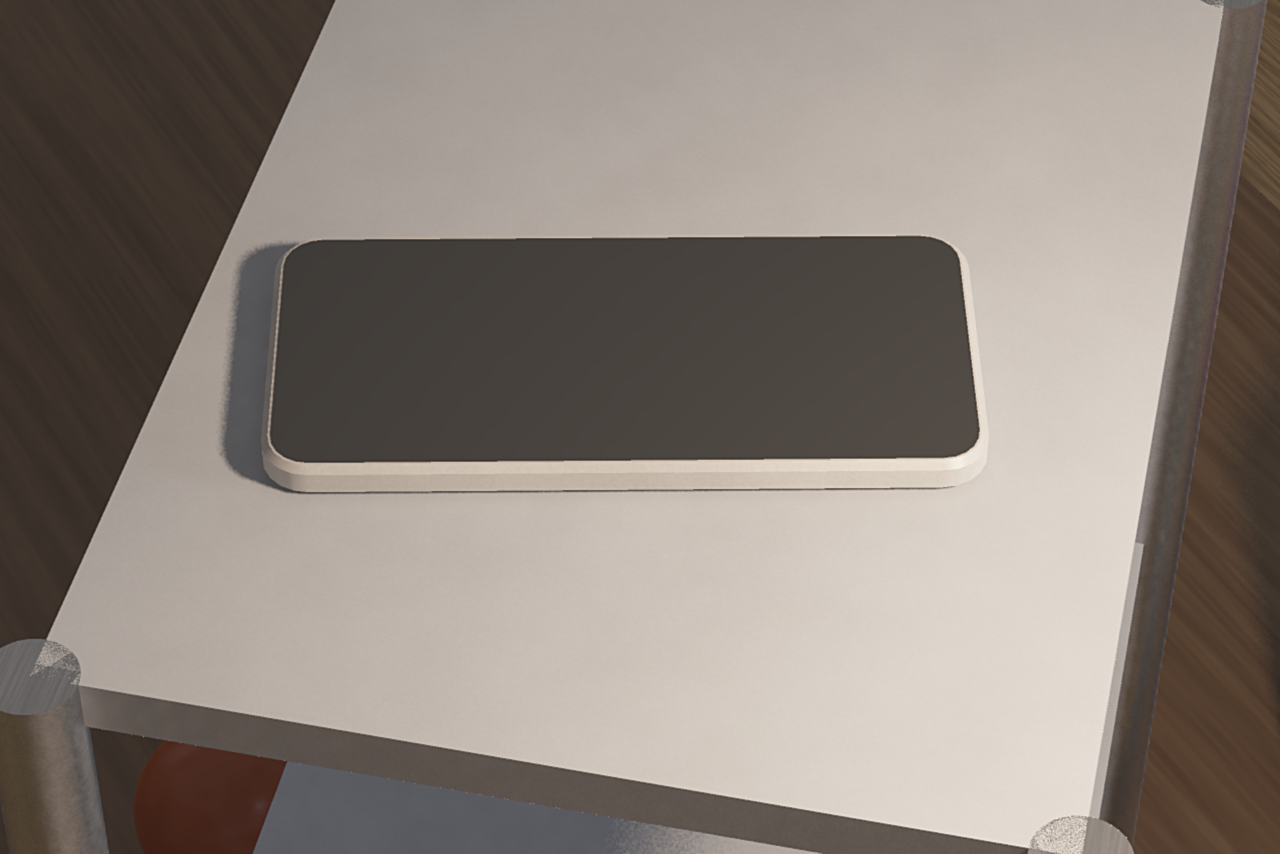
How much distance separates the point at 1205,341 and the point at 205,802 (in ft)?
1.180

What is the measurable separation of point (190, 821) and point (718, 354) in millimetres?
410

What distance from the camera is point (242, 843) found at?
1.126 m

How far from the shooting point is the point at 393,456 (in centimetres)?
74.9

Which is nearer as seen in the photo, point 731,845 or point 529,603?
point 529,603

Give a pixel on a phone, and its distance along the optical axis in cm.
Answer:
(623, 364), 76.9 cm

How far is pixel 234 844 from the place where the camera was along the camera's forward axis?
1125 mm

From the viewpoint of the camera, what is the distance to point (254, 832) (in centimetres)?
112.7

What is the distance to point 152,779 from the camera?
1135 mm

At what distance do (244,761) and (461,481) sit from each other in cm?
40.2

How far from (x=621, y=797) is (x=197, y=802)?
445 mm

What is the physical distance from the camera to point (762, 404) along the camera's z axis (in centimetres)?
76.0

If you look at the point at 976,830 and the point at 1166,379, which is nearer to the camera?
the point at 976,830

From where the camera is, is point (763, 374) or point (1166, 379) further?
point (1166, 379)

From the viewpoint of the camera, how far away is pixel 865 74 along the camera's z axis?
2.795ft

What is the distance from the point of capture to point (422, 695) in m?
0.713

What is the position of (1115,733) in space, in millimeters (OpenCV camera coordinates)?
(139, 89, 1057)

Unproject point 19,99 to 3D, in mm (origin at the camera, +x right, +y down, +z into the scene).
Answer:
(-248, -131, 1449)
